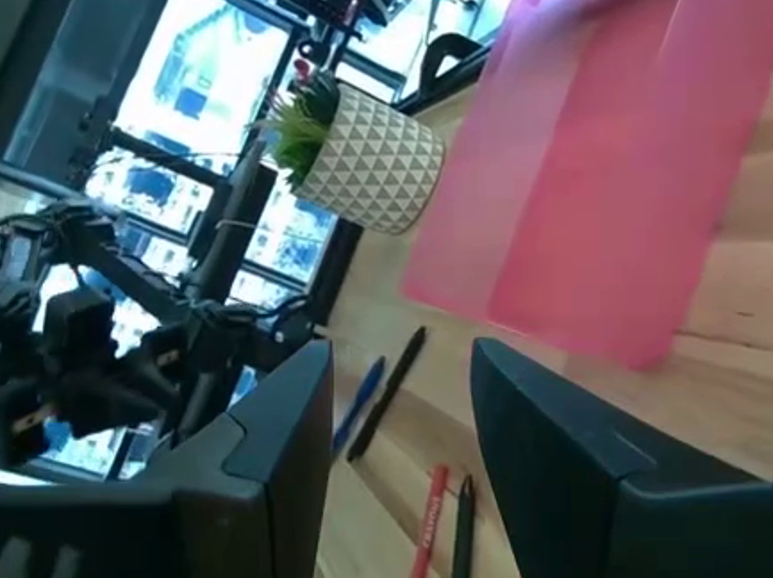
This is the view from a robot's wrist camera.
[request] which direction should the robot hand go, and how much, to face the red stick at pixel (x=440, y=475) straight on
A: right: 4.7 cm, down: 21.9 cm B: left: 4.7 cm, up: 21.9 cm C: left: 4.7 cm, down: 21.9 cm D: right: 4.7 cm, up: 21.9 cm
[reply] A
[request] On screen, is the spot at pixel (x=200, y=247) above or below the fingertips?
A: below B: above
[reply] B
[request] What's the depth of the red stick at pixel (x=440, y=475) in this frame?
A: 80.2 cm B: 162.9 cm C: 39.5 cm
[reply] C
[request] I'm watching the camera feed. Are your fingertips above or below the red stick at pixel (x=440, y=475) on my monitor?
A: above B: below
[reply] A
